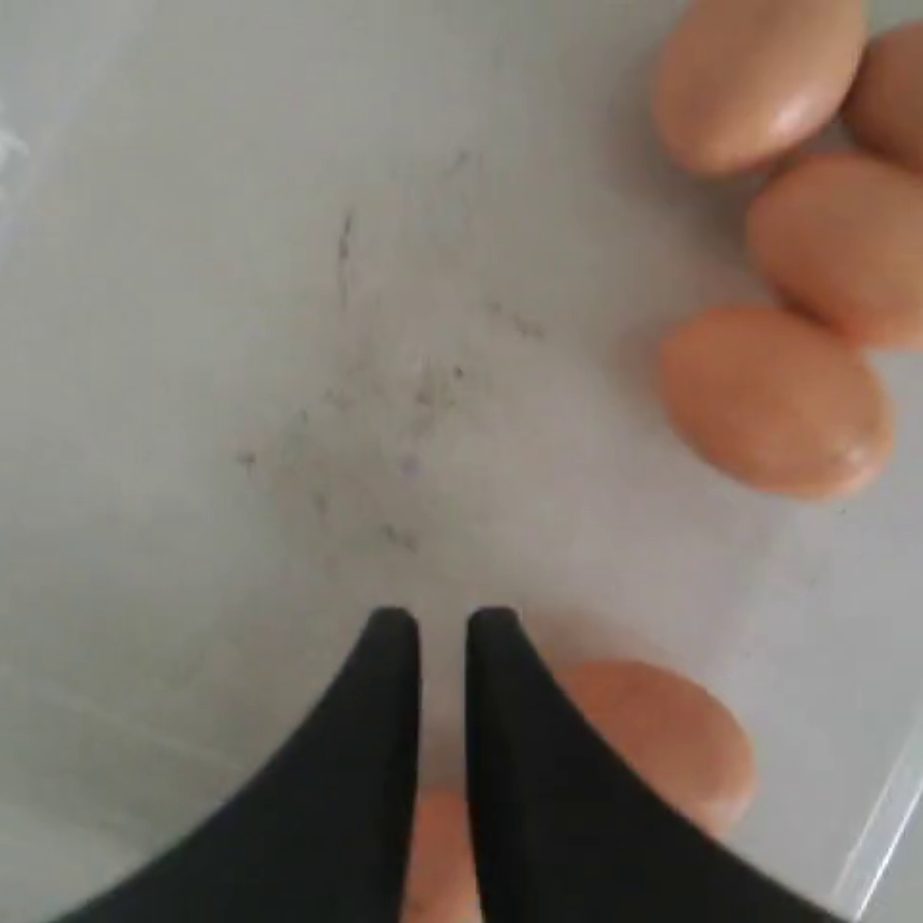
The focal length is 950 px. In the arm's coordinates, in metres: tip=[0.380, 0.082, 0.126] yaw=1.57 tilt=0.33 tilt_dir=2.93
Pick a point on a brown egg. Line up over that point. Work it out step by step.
Brown egg: pixel (771, 395)
Where the gripper would land: (411, 529)
Error right in the image ≈ 0.078 m
Error up in the image ≈ 0.036 m
Image right, in the arm's axes = (cos(yaw), sin(yaw)) = (cos(1.57), sin(1.57)) = (0.001, 1.000)
Image up, in the arm's axes = (-sin(yaw), cos(yaw)) = (-1.000, 0.001)
Move = error right · image right + error up · image up = 0.078 · (0.001, 1.000) + 0.036 · (-1.000, 0.001) = (-0.036, 0.078) m
New position = tip + move = (0.380, 0.082) + (-0.036, 0.078) = (0.344, 0.160) m
Length of the move = √((-0.036)² + 0.078²) = 0.086 m
Lined up before the move (within 0.02 m)? 0.086 ≥ 0.02, so no
